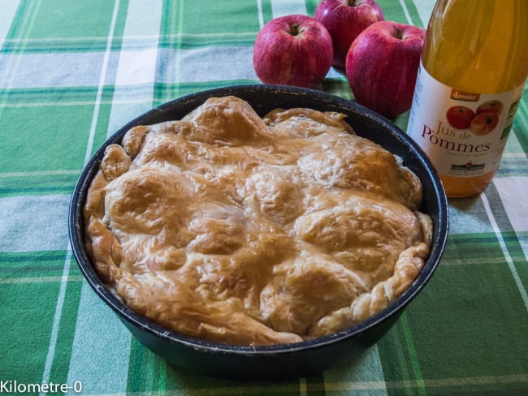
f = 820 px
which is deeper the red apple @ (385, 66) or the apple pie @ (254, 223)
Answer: The red apple is deeper.
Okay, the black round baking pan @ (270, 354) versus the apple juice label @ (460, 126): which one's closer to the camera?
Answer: It's the black round baking pan.
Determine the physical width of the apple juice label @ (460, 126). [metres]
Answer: 0.081 m or so.
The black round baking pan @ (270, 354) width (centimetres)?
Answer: Around 22.8 cm across.
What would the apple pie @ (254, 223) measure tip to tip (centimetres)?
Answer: Maybe 24.5 cm.
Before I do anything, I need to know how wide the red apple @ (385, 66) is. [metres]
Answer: Maybe 0.085 m.
